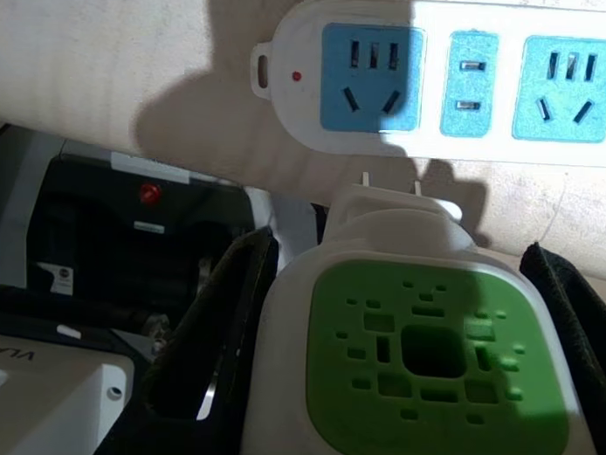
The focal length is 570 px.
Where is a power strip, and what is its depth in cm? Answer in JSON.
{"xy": [518, 86], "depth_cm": 18.4}
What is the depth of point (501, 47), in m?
0.180
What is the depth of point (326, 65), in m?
0.180
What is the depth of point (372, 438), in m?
0.075
